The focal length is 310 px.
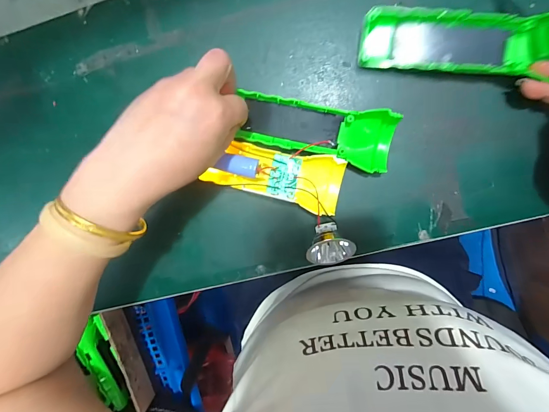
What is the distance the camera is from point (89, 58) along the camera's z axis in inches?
11.99

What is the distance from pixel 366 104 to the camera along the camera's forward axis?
284mm

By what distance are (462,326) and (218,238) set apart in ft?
0.719

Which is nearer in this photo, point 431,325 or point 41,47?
point 431,325

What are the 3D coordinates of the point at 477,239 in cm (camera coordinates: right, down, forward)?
(69.7, 11.6, 106.4)

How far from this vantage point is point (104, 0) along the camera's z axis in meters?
0.296

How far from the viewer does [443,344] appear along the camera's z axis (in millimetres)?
205

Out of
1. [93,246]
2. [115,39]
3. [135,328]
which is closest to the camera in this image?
[93,246]

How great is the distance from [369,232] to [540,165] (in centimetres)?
16.2

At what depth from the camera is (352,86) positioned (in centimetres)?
28.2

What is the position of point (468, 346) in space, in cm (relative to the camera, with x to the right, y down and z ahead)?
(12.5, 9.0, 20.1)

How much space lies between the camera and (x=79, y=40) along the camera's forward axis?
0.304 metres

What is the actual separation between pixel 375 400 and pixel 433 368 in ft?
0.139

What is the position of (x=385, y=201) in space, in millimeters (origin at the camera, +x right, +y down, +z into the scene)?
(105, -4, 293)

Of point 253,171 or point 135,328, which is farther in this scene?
point 135,328

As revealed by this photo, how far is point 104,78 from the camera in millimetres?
307

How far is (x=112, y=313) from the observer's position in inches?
19.93

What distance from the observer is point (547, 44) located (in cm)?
25.3

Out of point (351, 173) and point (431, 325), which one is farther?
point (351, 173)

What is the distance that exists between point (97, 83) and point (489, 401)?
403 millimetres

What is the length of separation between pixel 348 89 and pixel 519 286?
0.945 metres

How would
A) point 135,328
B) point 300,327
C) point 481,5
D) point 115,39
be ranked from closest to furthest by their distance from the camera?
point 300,327
point 481,5
point 115,39
point 135,328

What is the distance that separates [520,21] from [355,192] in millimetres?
182
